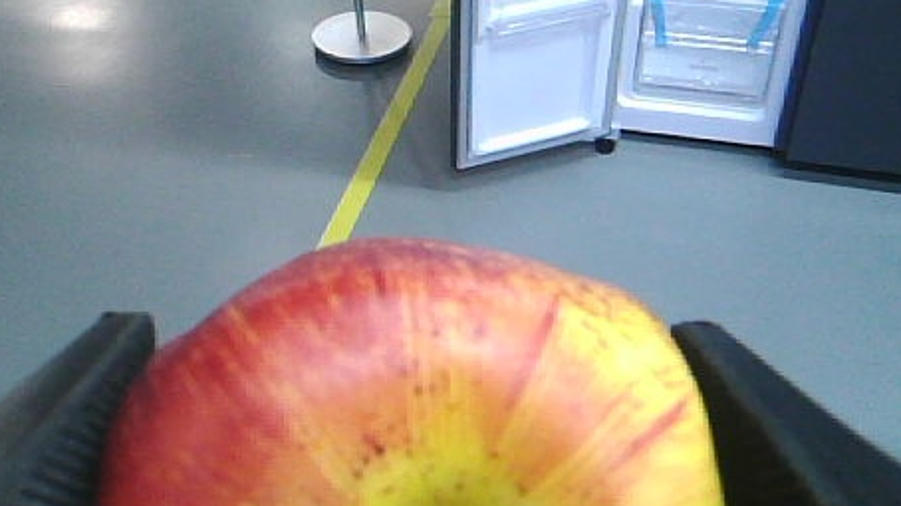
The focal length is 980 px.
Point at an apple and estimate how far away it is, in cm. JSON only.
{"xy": [421, 443], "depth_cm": 9.5}
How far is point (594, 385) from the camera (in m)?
0.099
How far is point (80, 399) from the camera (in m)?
0.097
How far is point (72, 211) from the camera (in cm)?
210.5
